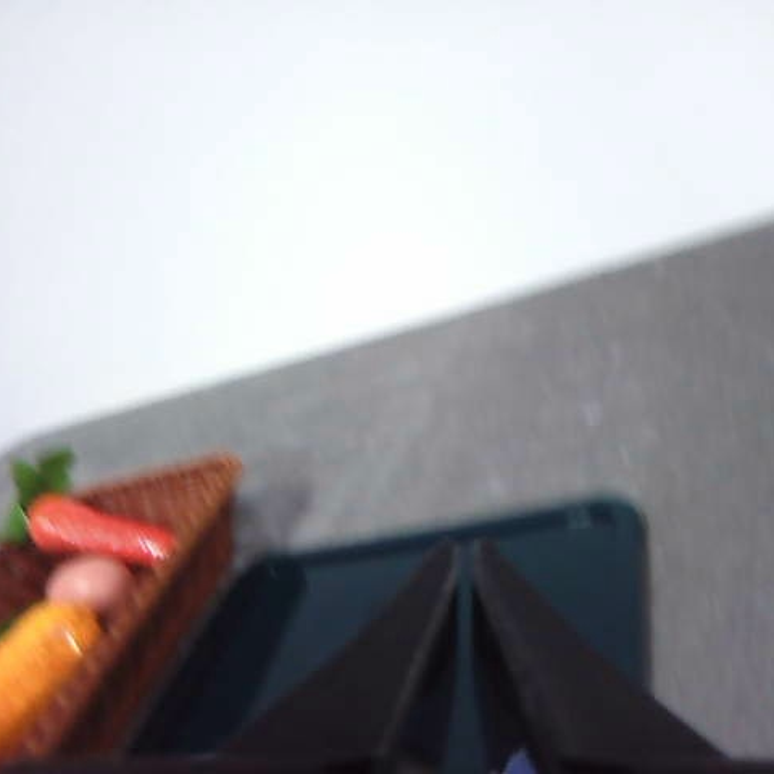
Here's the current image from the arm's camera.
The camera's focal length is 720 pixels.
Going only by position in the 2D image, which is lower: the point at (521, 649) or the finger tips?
the point at (521, 649)
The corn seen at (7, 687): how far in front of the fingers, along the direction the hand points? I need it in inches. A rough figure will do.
8
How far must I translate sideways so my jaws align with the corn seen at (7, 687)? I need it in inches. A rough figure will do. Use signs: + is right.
-10
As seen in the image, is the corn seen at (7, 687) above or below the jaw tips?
below
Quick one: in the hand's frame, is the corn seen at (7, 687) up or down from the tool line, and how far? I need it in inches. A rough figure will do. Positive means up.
-9
